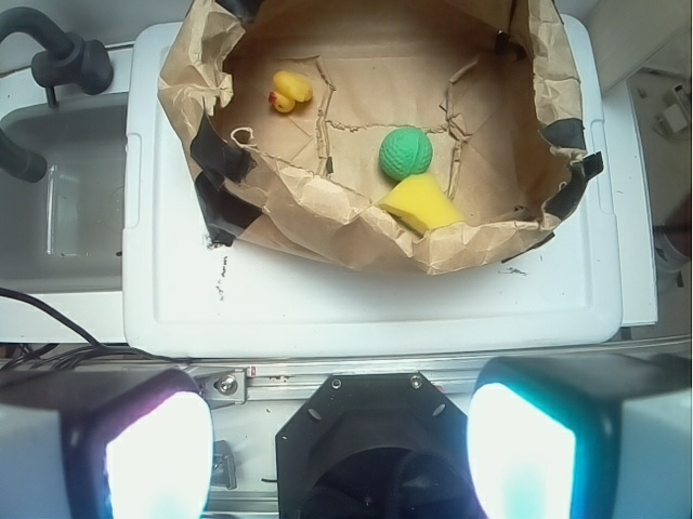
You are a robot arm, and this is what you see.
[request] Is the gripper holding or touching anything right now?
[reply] No, the gripper is open and isn't holding or touching anything.
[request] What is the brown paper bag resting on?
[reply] A white plastic lid or tray
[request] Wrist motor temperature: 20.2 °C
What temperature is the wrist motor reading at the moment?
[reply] The wrist motor is reading 20.2 °C.
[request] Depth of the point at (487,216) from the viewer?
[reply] 0.288 meters or so.
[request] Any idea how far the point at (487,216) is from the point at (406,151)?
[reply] Roughly 0.088 meters in a straight line.
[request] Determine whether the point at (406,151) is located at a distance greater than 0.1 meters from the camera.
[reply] yes
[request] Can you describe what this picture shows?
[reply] Looking down past a gripper, you can see an open brown paper bag patched with black tape, holding a small yellow rubber duck, a green textured ball and a yellow wedge-shaped piece, on a white surface beside a grey sink.
